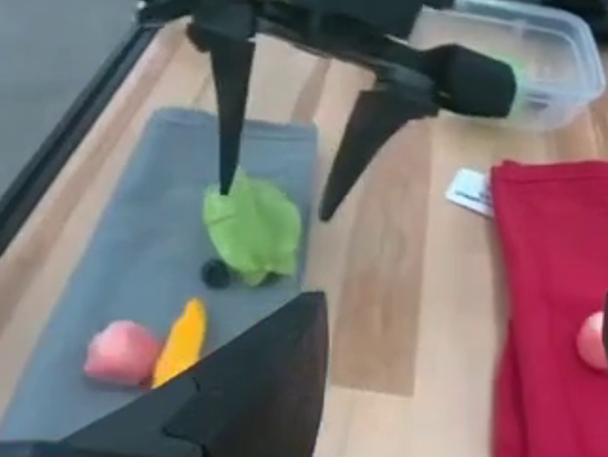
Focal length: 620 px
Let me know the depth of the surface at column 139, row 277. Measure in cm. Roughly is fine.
About 35 cm.
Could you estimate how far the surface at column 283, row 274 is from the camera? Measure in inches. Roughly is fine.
About 14 in.
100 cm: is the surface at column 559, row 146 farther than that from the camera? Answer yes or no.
No.
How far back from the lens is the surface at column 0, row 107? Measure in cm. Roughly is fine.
About 176 cm.
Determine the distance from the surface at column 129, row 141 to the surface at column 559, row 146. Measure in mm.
About 312 mm.
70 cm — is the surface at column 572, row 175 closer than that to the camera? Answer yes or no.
Yes.
